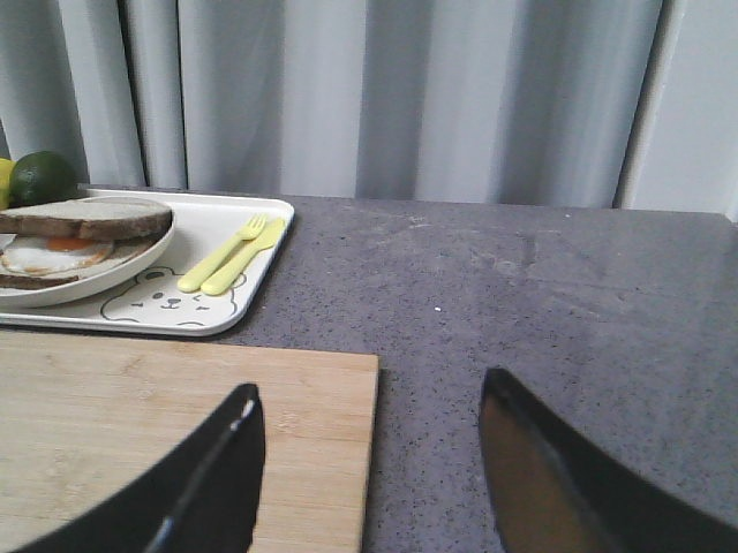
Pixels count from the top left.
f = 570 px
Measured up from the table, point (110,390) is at 1.8cm.
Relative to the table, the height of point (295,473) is 1.6cm.
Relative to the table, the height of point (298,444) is 1.6cm.
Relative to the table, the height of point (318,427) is 1.6cm.
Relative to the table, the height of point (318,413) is 1.6cm.
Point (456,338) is 0.0cm above the table.
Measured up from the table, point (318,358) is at 1.8cm.
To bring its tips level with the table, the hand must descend 19.3cm.
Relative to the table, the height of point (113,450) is 1.7cm.
